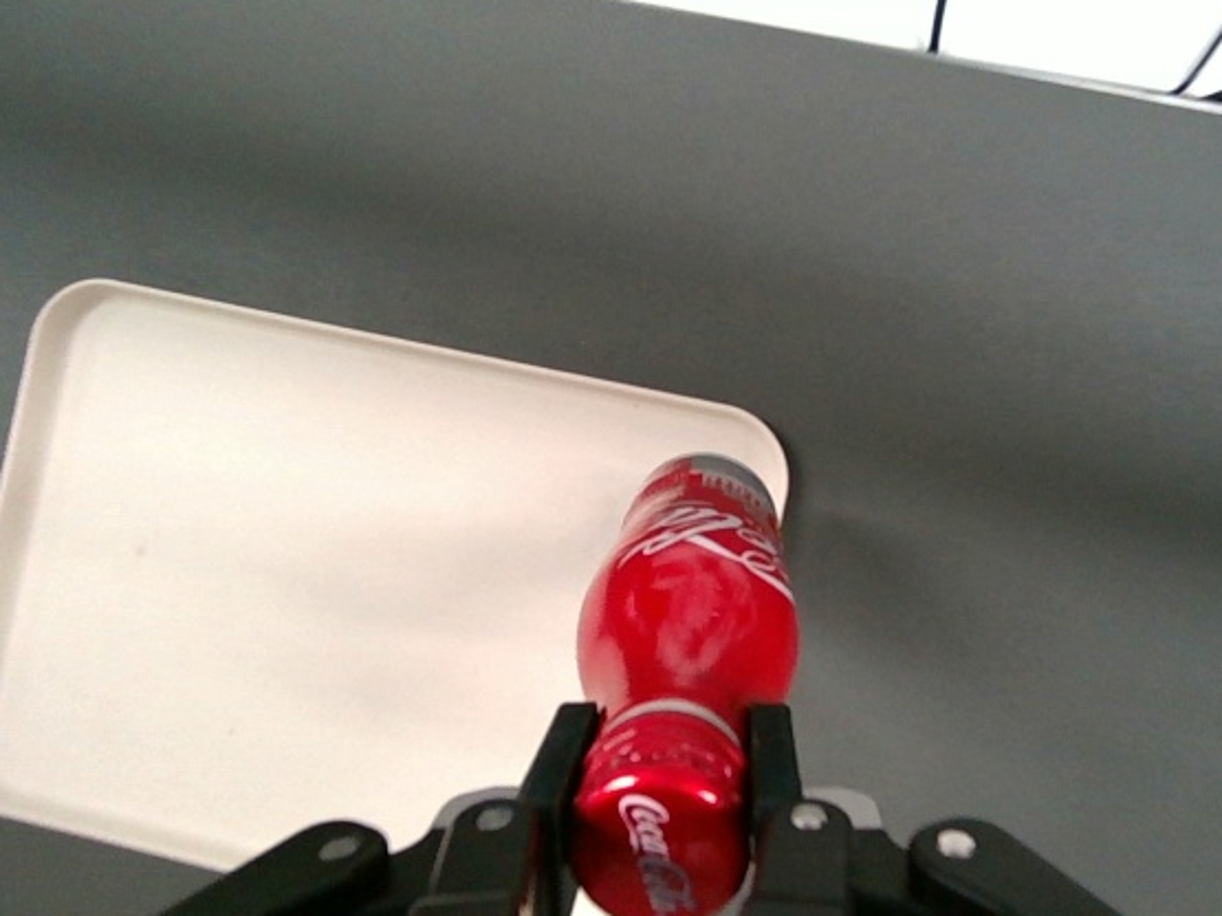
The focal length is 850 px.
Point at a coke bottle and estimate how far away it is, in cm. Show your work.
Position in the image: (685, 648)
Endpoints: (584, 689), (787, 695)
Apparent span = sqrt((787 - 584)**2 + (695 - 689)**2) = 203 px
True span ~ 3.7 cm
Depth = focal length * true span / apparent span = 850 * 3.7 / 203 = 15.5 cm
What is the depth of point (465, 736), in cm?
40.1
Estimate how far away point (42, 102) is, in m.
0.425
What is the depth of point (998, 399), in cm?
39.2
